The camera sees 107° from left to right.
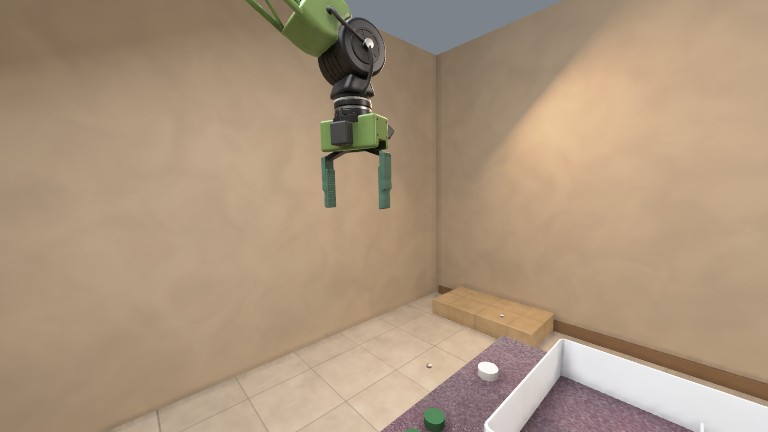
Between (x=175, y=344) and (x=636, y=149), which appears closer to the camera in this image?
(x=175, y=344)

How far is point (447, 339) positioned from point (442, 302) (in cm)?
45.4

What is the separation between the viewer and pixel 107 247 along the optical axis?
5.204ft

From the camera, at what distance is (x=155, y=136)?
5.552 ft

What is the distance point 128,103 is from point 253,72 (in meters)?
0.765

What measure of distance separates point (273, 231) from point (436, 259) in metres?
2.098

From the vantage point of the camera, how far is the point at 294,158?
7.457 feet

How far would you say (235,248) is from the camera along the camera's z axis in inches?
79.77

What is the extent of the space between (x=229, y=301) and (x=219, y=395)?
59.8cm

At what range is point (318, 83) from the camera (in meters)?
2.368

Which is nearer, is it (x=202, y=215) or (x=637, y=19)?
(x=202, y=215)

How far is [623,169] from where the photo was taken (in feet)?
7.151

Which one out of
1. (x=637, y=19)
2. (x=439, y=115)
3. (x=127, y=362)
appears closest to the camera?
(x=127, y=362)

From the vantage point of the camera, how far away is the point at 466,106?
10.189 ft

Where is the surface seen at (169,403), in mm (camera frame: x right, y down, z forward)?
(-1366, 1194, 1826)

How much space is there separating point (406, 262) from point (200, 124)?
2.286 metres

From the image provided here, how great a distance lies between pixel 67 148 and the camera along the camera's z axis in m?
1.463

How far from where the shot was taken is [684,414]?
69.8 cm

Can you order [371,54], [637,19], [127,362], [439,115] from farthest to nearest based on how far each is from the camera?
[439,115] > [637,19] > [127,362] > [371,54]

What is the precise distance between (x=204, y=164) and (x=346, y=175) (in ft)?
3.657

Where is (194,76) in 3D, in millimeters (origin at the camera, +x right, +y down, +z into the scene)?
(-1190, -876, 1800)

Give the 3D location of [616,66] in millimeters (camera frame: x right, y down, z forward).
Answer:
(1750, -1125, 2158)

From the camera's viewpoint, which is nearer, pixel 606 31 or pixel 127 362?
pixel 127 362
